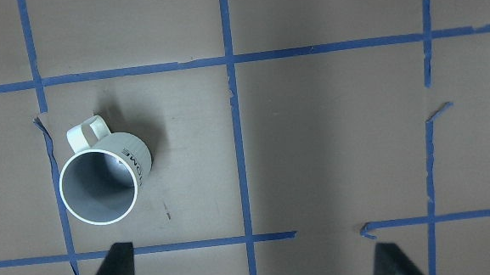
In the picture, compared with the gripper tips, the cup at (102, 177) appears higher.
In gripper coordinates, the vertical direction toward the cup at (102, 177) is down.
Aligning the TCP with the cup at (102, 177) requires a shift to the left.
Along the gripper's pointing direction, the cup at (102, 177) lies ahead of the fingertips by 0.334 m.
